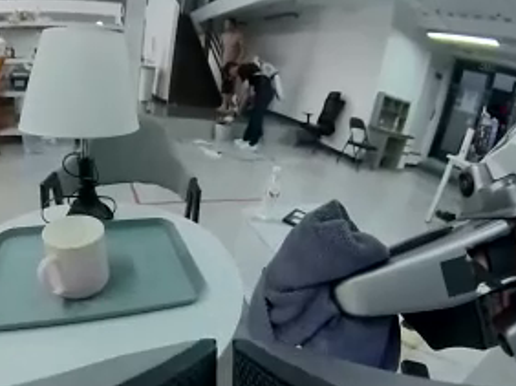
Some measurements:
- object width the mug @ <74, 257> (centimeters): 8
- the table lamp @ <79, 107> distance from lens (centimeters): 38
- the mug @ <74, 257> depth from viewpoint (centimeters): 33
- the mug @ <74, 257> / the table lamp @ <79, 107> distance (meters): 0.22
